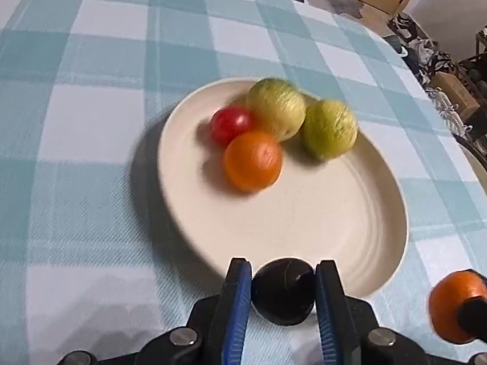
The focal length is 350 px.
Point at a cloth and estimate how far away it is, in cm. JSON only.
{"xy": [5, 229], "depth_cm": 15.5}
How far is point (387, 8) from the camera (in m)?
2.354
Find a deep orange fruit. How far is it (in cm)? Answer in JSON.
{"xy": [462, 285], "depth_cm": 16.0}
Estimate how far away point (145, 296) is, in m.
0.178
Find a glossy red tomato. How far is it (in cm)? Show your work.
Pixel: (230, 120)
Edges: (211, 135), (249, 111)
Size in the image = sqrt((249 - 211)**2 + (135 - 111)**2) = 45 px
True size ~ 3.2 cm
Depth = focal length * true size / size in the image = 350 * 3.2 / 45 = 24.9 cm
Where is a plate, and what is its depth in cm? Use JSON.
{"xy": [341, 211], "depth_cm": 27.9}
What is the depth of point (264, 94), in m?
0.257
